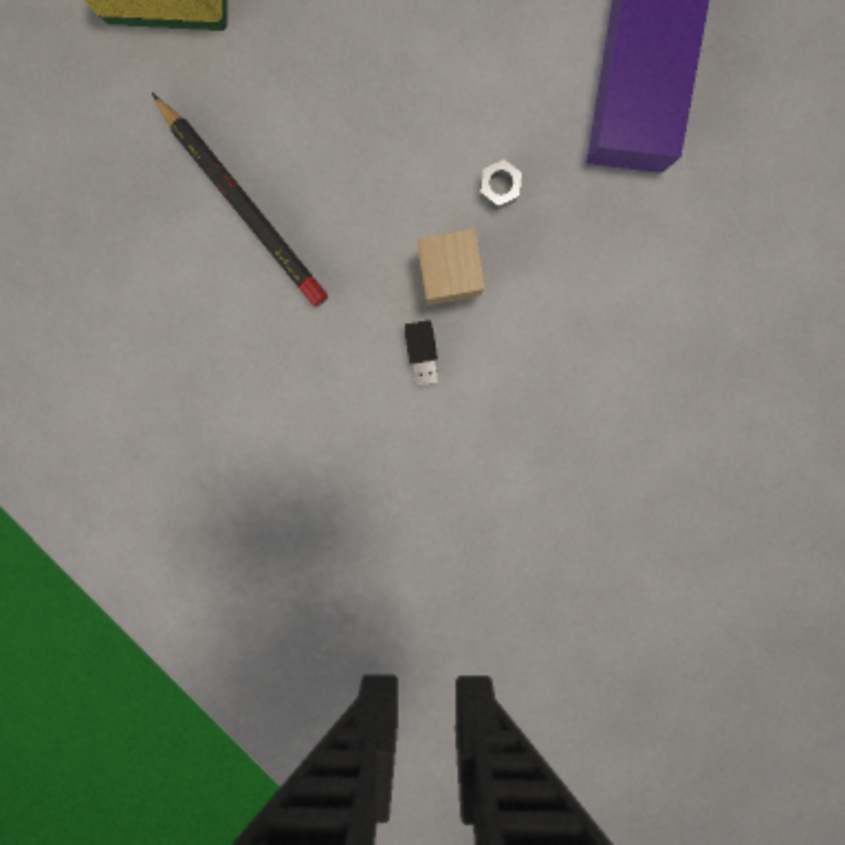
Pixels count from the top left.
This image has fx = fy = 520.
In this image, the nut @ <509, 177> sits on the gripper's right.
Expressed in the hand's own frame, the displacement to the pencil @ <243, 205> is ten centimetres to the left, fifteen centimetres up and eighteen centimetres forward.
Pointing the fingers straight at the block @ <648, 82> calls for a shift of ten centimetres to the right and twenty centimetres up.
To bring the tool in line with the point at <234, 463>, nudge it left.
